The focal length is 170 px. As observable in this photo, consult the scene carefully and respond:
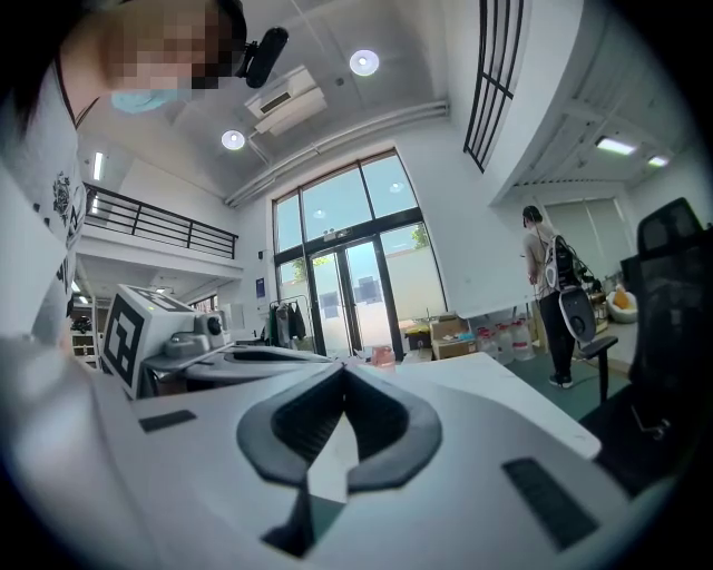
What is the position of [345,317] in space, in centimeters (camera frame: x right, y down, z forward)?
(-4.7, 64.4, 320.1)

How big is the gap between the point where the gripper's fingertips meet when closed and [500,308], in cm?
234.0

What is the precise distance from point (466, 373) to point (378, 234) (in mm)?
2883

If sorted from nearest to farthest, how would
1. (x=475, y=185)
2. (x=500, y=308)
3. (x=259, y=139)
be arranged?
(x=500, y=308)
(x=475, y=185)
(x=259, y=139)

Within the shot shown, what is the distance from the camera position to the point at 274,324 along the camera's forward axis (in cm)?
311.1

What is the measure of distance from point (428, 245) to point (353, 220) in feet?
5.010

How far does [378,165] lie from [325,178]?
1.251 meters

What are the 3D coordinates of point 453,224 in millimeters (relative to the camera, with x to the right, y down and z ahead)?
(1714, -977, 2388)

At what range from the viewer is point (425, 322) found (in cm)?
271.0

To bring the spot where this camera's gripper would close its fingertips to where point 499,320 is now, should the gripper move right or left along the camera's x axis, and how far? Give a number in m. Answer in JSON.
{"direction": "right", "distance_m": 2.019}

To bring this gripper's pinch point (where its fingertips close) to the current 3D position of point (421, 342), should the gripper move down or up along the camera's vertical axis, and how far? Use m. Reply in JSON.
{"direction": "down", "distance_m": 0.851}

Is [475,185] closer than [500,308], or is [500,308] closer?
[500,308]

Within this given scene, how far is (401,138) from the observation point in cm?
278.0

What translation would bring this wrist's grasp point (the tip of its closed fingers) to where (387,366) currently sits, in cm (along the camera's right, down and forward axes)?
(13.7, 22.4, 41.8)

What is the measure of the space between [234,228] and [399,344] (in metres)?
4.941

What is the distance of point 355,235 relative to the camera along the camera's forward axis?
10.555 ft

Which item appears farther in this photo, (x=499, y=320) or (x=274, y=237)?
(x=274, y=237)

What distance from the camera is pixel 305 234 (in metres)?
3.651

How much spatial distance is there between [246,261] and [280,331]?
6.879 feet

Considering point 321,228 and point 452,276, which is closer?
point 452,276

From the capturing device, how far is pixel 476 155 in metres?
2.086

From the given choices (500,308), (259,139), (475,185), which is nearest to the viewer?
(500,308)

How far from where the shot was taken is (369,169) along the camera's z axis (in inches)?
128.64

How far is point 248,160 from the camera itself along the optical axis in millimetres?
3408

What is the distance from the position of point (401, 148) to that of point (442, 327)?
11.189ft

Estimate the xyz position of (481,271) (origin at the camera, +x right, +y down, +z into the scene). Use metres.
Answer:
(2.049, -0.205, 2.188)

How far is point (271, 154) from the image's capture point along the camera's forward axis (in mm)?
3447
